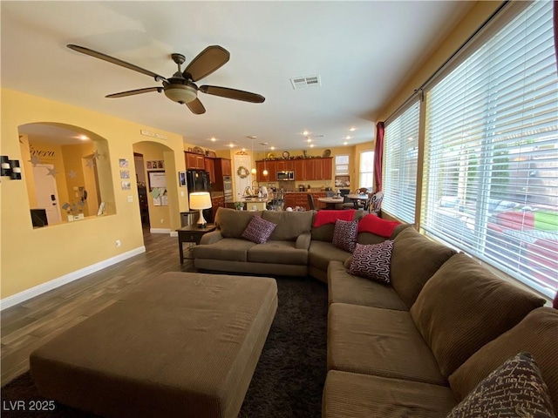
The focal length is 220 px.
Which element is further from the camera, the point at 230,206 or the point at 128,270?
the point at 230,206

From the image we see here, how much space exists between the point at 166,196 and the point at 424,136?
608cm

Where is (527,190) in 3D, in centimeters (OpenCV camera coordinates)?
(143, -11, 129)

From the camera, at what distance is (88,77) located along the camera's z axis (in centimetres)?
256

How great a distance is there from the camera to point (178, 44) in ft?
6.59

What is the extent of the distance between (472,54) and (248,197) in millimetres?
6186

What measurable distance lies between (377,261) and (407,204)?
1.50 metres

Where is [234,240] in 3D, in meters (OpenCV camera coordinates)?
(-0.74, 0.53, 3.73)

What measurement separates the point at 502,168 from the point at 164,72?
3.25m

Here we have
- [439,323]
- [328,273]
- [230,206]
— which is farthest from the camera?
[230,206]

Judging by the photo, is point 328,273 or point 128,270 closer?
point 328,273

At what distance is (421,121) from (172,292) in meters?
3.26

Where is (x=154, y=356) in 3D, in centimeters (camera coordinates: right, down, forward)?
(-72, 85, 129)

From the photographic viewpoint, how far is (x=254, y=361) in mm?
1553

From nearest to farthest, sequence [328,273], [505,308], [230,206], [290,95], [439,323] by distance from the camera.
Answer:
[505,308] → [439,323] → [328,273] → [290,95] → [230,206]

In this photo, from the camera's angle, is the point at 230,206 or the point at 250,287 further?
the point at 230,206

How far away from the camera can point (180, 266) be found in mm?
3842

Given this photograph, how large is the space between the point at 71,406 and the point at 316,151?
363 inches

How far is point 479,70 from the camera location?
5.53ft

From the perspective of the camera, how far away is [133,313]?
67.0 inches

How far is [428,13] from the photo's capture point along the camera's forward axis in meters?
1.72

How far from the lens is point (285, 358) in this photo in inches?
71.8

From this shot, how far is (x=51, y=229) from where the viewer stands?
10.6 ft
